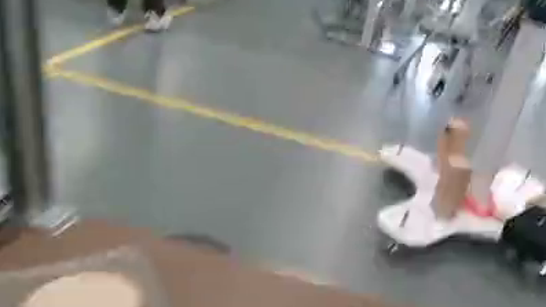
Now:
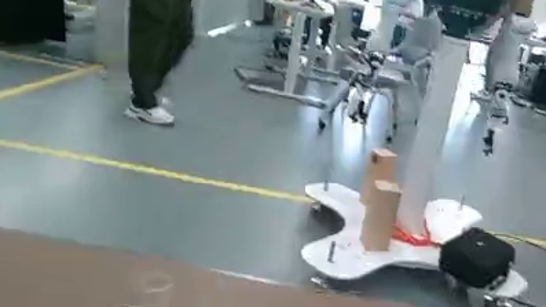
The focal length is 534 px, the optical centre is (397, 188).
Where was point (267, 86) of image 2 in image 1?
[344, 34]
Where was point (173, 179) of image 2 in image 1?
[261, 132]
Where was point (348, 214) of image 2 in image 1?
[420, 179]
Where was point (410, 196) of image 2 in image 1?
[479, 171]
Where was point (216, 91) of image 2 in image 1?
[297, 38]
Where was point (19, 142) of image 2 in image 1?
[128, 87]
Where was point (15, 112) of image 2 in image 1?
[122, 55]
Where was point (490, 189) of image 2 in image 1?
out of view
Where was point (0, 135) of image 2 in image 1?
[112, 79]
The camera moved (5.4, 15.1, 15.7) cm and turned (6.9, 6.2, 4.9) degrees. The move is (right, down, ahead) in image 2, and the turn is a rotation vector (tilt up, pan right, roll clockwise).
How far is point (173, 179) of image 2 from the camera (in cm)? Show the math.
In image 1: (261, 132)
Lens distortion: small
Without the rotation = (261, 132) rotated by (-6.9, -6.2, -4.9) degrees = (196, 210)
Parallax in y = 210 - 179 = 31 px
Pixels from centre = 210 - 188 = 22 px
Depth = (focal length * move down - pixels from centre * move ahead) / parallax = (534 * 15.1 - 22 * 15.7) / 31 = (8063.4 - 345.4) / 31 = 7718 / 31 = 249.0 cm
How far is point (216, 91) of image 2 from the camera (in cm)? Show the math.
In image 1: (297, 38)
Lens distortion: small
Without the rotation = (297, 38) rotated by (-6.9, -6.2, -4.9) degrees = (229, 114)
Parallax in y = 114 - 91 = 23 px
Pixels from centre = 114 - 188 = -74 px
Depth = (focal length * move down - pixels from centre * move ahead) / parallax = (534 * 15.1 - (-74) * 15.7) / 23 = (8063.4 - (-1161.8)) / 23 = 9225.2 / 23 = 401.1 cm
